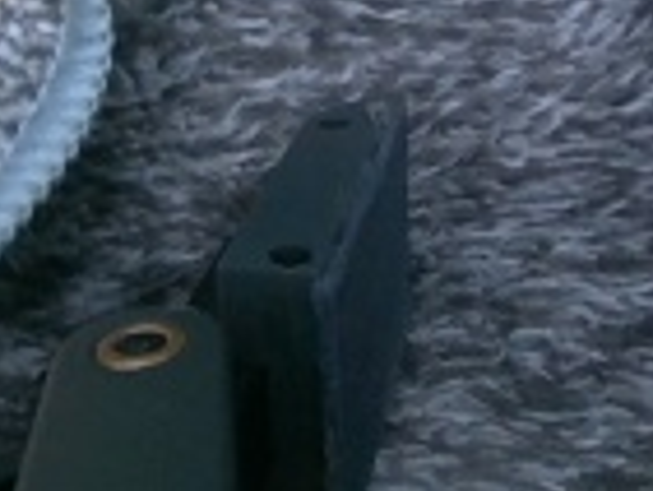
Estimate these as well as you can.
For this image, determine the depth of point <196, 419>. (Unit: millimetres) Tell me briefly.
Point <196, 419> lies at roughly 65 mm from the camera.
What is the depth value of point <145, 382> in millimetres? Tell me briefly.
The range from the camera to point <145, 382> is 69 mm.
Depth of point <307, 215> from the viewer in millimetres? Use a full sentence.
Seen from the camera, point <307, 215> lies at a depth of 79 mm.
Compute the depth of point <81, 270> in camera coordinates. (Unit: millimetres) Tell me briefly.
By my estimate, point <81, 270> is 100 mm from the camera.
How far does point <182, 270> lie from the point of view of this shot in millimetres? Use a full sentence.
Seen from the camera, point <182, 270> lies at a depth of 99 mm.
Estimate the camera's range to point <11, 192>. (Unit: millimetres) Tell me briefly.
Measured from the camera, point <11, 192> is 90 mm away.
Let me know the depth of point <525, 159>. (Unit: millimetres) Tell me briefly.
The camera is separated from point <525, 159> by 98 mm.
